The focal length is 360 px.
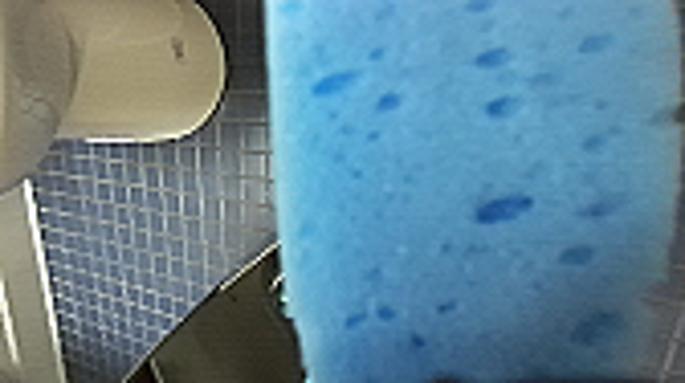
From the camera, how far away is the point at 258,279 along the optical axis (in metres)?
0.370

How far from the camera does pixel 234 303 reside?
1.291ft

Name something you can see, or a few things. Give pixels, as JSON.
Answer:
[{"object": "sponge", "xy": [470, 193]}]

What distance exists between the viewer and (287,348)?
37.1cm

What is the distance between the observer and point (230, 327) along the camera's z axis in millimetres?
405
